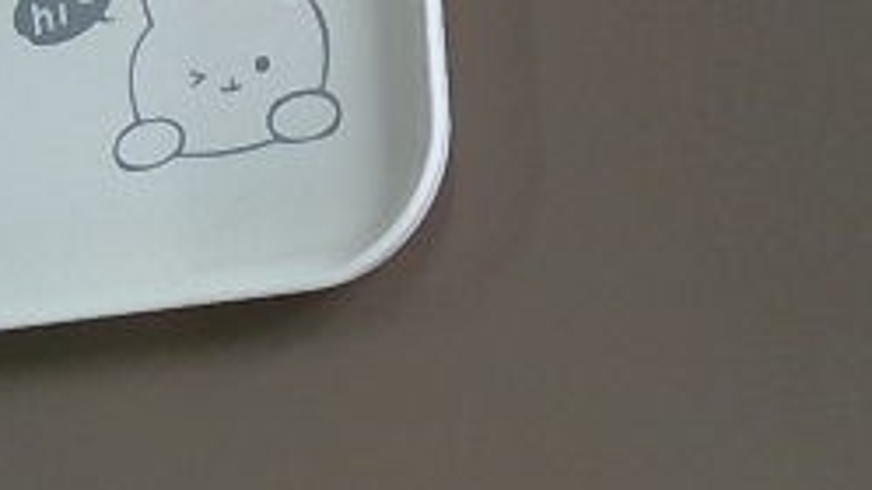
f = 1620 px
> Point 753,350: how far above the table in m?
0.000
